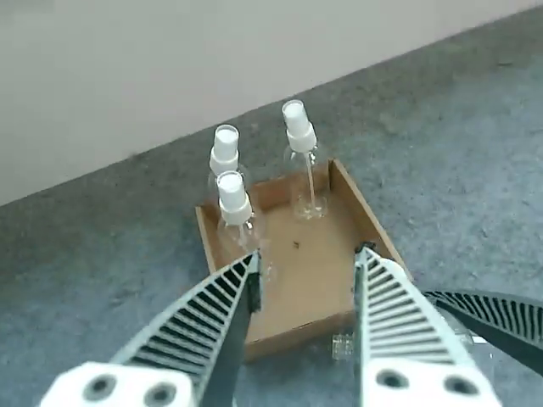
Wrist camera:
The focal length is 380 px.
Quick check: width of the bottle at (306, 157)?
Answer: 4.0 cm
Compute the depth of the cardboard box in camera coordinates.
Answer: 34.7 cm
how far away is the bottle at (306, 157) from the cardboard box at (308, 298)
Answer: 12.7 cm
